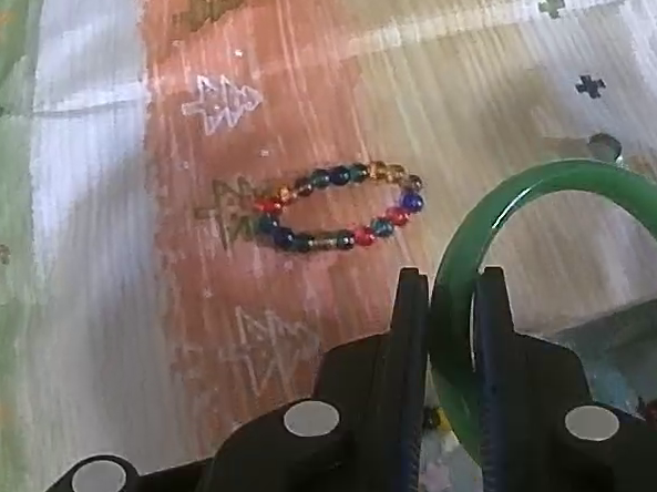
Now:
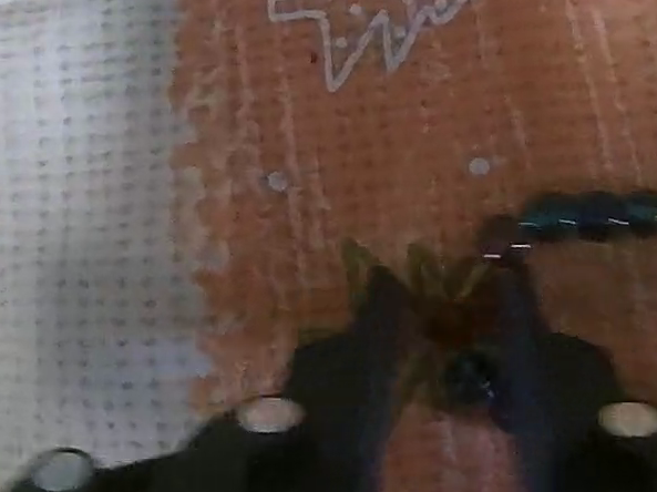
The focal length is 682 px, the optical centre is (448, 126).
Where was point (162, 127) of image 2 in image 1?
[143, 153]
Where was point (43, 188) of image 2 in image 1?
[92, 179]
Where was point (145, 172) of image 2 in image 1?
[137, 169]
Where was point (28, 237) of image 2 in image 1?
[85, 198]
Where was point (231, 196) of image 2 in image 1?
[172, 174]
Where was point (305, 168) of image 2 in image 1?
[200, 162]
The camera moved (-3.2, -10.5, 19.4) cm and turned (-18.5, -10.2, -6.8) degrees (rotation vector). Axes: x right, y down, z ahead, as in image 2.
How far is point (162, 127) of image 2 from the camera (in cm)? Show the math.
In image 1: (143, 153)
Lens distortion: too large to triangulate
Estimated depth ≈ 12.5 cm
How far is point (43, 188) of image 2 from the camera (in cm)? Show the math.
In image 1: (92, 179)
Lens distortion: too large to triangulate
Estimated depth ≈ 12.1 cm
